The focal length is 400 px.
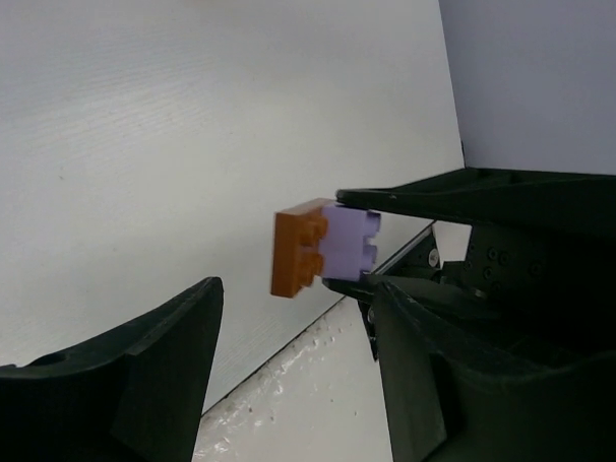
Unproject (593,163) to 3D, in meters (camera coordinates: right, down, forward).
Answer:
(0.445, -0.105, 0.614)

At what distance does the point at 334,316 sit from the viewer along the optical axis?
0.517 m

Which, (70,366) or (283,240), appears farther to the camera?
(283,240)

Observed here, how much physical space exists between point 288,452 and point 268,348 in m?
0.144

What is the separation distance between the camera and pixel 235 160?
402 millimetres

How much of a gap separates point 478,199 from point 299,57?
35.3 cm

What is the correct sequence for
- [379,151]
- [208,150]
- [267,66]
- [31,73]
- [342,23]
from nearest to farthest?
[31,73], [208,150], [267,66], [342,23], [379,151]

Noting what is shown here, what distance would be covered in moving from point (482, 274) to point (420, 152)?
0.452 m

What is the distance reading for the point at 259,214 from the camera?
16.78 inches

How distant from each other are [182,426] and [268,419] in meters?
0.391

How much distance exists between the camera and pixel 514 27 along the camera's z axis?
1.977ft

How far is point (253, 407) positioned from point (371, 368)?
20.7 cm

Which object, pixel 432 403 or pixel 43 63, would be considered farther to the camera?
pixel 43 63

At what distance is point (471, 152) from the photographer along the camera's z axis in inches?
29.33

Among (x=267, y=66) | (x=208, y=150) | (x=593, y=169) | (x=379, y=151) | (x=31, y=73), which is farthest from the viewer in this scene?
(x=593, y=169)

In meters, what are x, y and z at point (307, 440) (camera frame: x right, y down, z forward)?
(-0.001, 0.269, 0.500)

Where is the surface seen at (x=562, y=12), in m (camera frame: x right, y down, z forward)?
(0.356, -0.306, 0.556)

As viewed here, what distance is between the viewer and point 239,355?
423mm

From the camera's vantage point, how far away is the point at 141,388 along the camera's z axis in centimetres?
8.0

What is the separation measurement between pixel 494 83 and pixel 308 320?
502mm

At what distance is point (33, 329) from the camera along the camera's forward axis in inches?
11.66

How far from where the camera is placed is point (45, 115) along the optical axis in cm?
29.2

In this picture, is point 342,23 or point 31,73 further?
point 342,23
